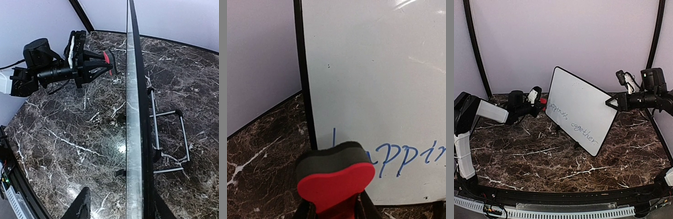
Between the spot at 151,111 and the spot at 115,4, the lens is nearest to the spot at 151,111.
Of the two, the spot at 201,190 and the spot at 117,21, the one nearest the camera is the spot at 201,190.
A straight line from the spot at 117,21 to the spot at 32,132 would be 24.3 inches long.
Looking at the spot at 206,110 and the spot at 15,157, the camera sits closer to the spot at 206,110.
The spot at 32,132 appears at a camera distance of 23.5 inches.
distance from the spot at 115,4 to the spot at 15,157 is roughly 29.6 inches
